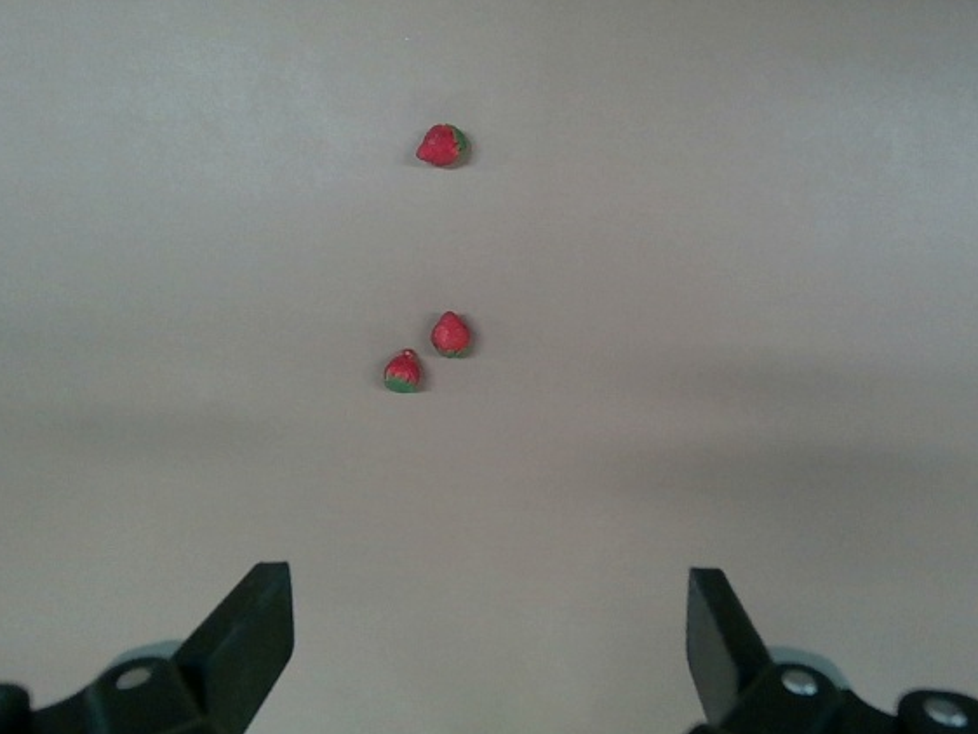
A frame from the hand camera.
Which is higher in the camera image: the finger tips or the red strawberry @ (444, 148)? the red strawberry @ (444, 148)
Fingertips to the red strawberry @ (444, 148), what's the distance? roughly 42.4 cm
